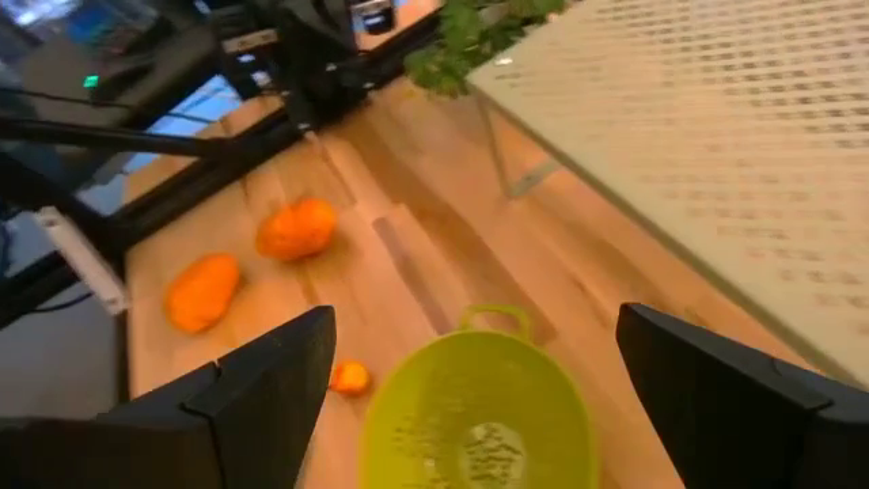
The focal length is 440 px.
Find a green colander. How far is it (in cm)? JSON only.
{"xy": [478, 425], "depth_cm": 33.9}
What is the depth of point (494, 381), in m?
0.327
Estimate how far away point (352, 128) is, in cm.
61.4
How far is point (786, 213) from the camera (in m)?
0.209
